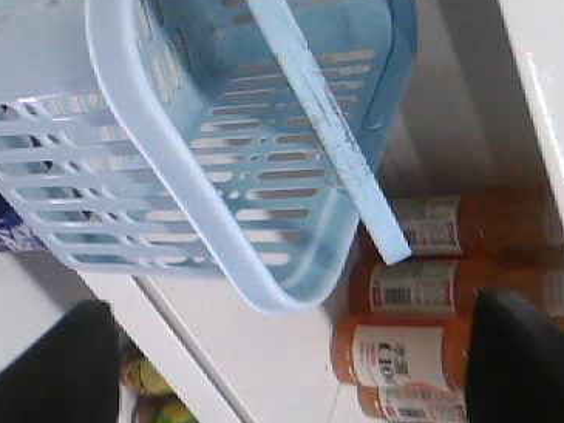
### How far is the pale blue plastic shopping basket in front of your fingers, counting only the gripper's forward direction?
43.0 centimeters

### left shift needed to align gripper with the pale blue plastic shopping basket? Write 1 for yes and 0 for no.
1

